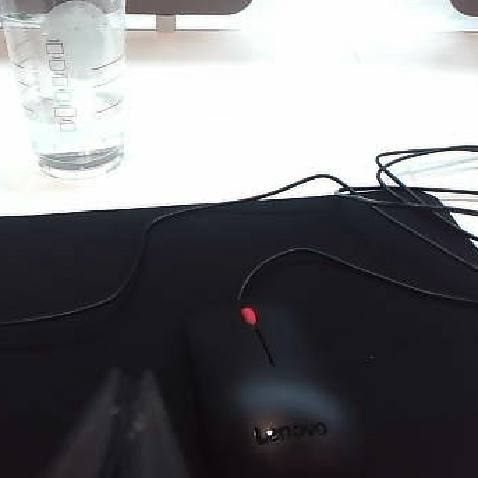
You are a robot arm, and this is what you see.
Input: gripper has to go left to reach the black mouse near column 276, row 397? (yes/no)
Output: no
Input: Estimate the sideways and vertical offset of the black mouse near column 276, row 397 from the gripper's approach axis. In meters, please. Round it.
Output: 0.04 m right / 0.13 m down
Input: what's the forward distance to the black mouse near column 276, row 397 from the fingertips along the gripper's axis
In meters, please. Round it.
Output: roughly 0.10 m
